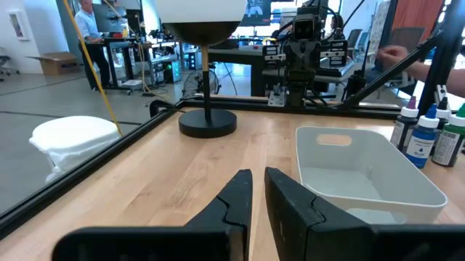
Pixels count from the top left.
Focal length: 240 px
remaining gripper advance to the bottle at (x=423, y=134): 28.7 cm
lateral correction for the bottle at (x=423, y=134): 32.1 cm right
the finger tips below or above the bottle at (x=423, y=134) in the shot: below
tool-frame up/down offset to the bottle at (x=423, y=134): 8.6 cm down
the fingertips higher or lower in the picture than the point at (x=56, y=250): higher
